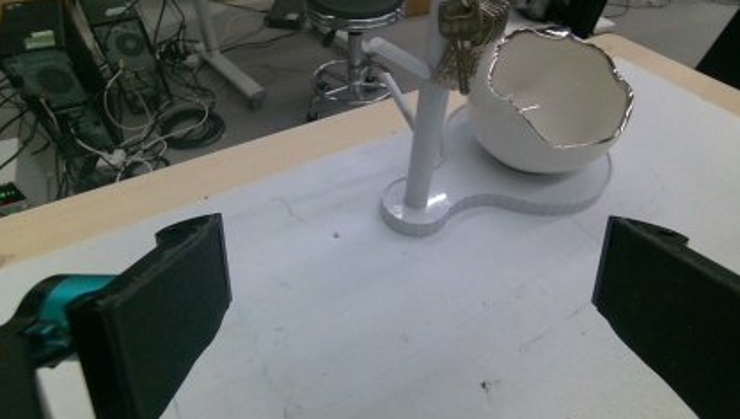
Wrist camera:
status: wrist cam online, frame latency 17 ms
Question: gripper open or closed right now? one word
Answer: Open

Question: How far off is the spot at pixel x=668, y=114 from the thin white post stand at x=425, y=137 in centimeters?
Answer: About 38.3 cm apart.

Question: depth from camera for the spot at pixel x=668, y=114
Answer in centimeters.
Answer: Close to 46.5 cm.

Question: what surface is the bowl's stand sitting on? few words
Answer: white tabletop with wood-look edge

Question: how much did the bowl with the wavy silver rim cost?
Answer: Can't tell the bowl's price from a photo.

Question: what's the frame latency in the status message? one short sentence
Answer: Frame latency is 17 ms.

